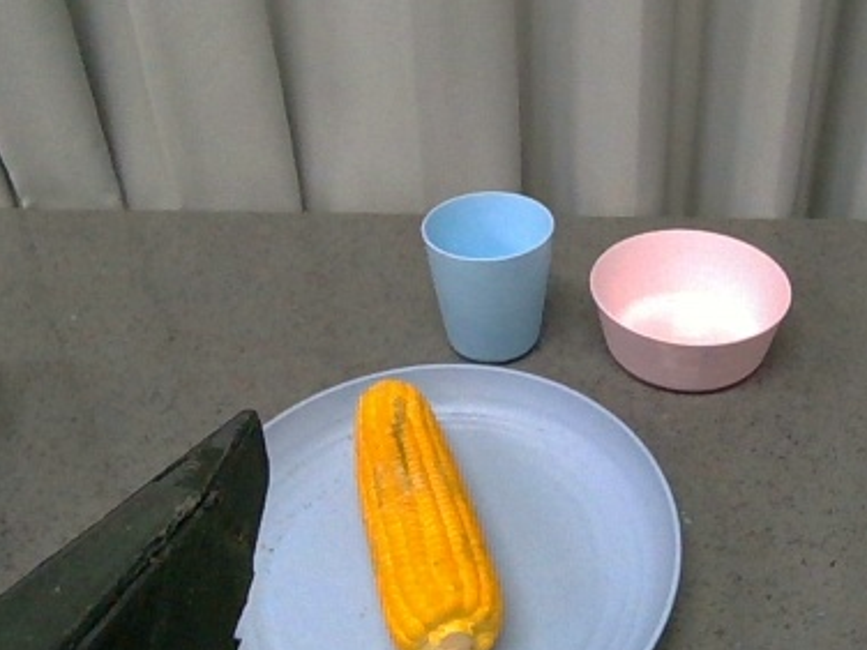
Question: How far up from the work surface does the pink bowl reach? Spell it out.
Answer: forty-six millimetres

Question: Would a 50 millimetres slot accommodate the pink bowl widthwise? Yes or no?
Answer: no

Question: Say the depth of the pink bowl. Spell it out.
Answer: five hundred ninety-nine millimetres

